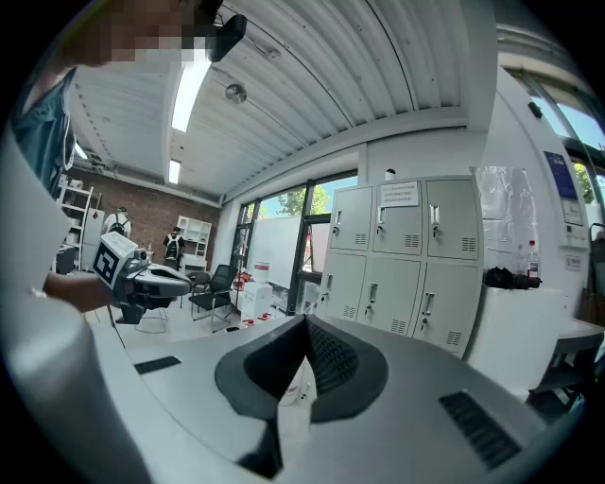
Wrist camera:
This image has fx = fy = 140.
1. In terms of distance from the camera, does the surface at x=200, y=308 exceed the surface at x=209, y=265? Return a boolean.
false
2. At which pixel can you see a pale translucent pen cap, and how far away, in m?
not in frame
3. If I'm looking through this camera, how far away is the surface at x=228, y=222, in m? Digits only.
3.73
